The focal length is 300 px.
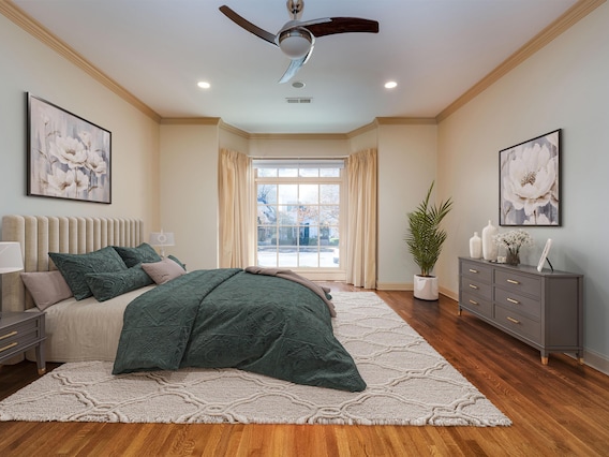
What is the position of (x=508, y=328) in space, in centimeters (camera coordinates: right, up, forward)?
(188, -93, 285)

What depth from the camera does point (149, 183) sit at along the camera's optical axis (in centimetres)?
458

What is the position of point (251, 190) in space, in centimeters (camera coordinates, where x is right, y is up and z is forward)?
(-103, 74, 586)

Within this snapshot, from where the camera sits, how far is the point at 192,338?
224 cm

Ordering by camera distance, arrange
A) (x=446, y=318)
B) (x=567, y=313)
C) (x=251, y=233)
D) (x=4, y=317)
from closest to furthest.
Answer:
(x=4, y=317), (x=567, y=313), (x=446, y=318), (x=251, y=233)

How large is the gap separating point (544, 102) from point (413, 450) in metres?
3.14

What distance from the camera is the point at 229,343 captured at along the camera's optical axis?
220 cm

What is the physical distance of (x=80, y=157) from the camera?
314 cm

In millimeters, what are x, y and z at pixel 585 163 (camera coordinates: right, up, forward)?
(2237, 516, 2470)

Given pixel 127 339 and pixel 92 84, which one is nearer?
pixel 127 339

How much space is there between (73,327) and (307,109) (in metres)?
3.85

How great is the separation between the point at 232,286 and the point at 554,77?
135 inches

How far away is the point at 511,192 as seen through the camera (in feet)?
10.8

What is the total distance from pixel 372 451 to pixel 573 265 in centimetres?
232

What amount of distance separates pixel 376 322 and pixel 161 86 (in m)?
3.84

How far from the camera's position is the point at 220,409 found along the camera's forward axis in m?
1.77

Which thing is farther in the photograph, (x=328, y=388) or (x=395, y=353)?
(x=395, y=353)

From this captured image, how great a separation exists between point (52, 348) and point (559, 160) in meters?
4.44

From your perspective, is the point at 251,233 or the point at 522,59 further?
the point at 251,233

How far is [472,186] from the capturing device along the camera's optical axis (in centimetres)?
410

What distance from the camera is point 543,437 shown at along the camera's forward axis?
1605 millimetres

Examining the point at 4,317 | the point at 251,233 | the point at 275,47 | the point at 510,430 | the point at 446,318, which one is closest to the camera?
the point at 510,430

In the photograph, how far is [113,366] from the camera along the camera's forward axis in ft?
7.31
